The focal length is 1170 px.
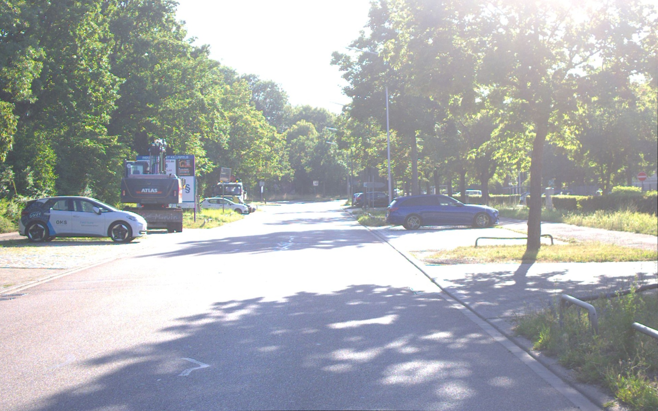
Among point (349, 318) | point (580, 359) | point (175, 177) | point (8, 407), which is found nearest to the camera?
point (8, 407)

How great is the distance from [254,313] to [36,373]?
521 centimetres

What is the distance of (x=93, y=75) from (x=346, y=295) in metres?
44.1

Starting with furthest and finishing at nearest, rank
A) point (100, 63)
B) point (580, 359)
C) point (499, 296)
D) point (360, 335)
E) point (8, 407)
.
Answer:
point (100, 63)
point (499, 296)
point (360, 335)
point (580, 359)
point (8, 407)

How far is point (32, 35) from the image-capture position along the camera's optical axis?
2350 inches

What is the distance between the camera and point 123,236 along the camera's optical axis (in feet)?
129

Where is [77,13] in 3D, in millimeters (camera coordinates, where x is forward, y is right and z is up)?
(57459, -12184, 9125)

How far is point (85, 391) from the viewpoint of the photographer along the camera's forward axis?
904 centimetres

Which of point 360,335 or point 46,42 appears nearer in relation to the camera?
point 360,335

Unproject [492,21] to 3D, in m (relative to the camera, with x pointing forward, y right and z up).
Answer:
(26.77, 3.77, 4.08)

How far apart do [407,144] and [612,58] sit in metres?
46.0

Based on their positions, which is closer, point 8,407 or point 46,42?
point 8,407

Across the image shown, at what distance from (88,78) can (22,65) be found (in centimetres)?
632

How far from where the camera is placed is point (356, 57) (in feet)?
201

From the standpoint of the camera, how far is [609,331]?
37.5ft

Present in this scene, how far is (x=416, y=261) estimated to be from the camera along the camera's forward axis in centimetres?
2689

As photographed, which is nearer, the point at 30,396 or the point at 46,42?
the point at 30,396

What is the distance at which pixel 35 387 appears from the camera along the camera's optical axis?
935 centimetres

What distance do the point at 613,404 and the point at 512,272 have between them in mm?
13686

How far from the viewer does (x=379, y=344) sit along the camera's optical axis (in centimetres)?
1196

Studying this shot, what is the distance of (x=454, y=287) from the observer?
64.0 ft

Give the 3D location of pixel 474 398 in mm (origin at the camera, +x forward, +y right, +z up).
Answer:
(8841, 1111, -1473)

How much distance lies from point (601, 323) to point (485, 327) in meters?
2.55
